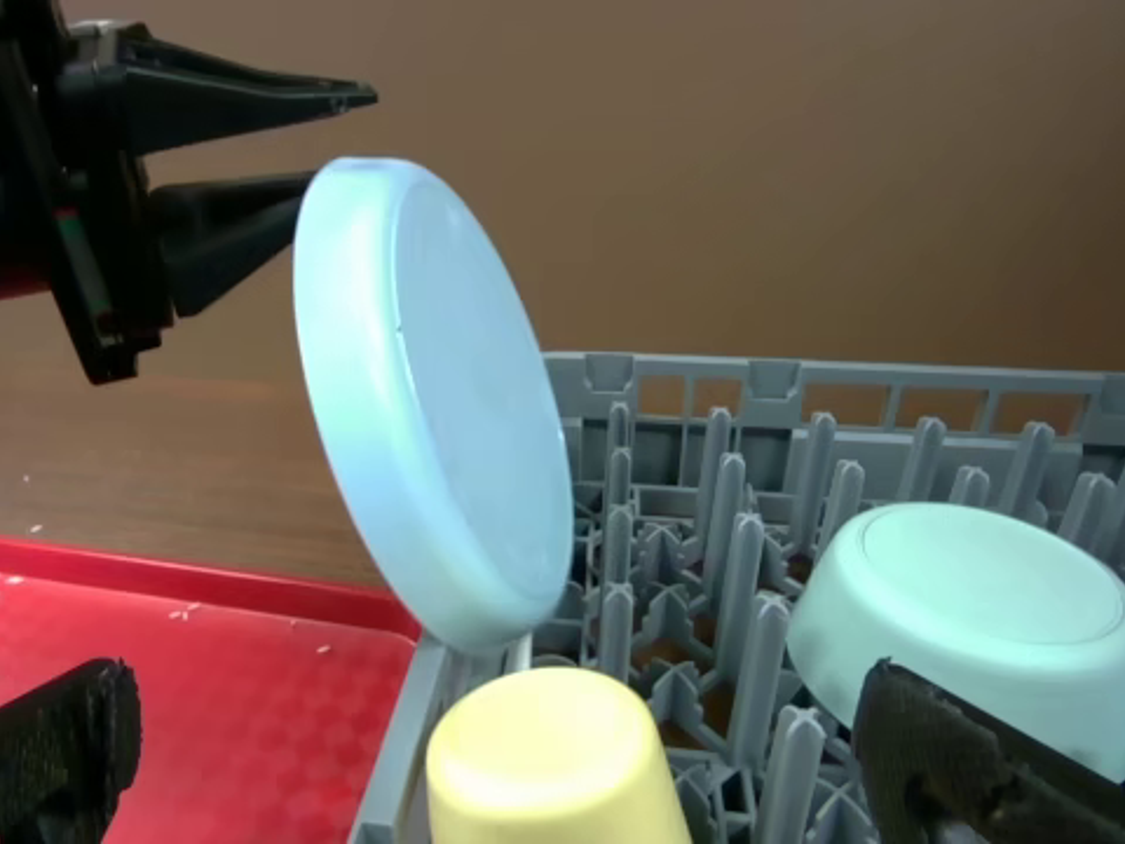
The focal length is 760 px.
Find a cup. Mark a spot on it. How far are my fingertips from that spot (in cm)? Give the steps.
Where the fingertips would meet: pixel (492, 698), depth ≈ 9.5 cm
Cup: pixel (544, 774), depth ≈ 16.8 cm
Ahead = object depth − fingertip depth = 16.8 − 9.5 = 7.3 cm
Right of the fingertips ≈ 1.1 cm
Down from the fingertips ≈ 4.4 cm
Straight-line distance = √(ahead² + right² + down²) = √(7.3² + 1.1² + 4.4²) = 8.6 cm
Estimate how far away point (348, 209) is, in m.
0.216
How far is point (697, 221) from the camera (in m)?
0.558
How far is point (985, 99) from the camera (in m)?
0.490
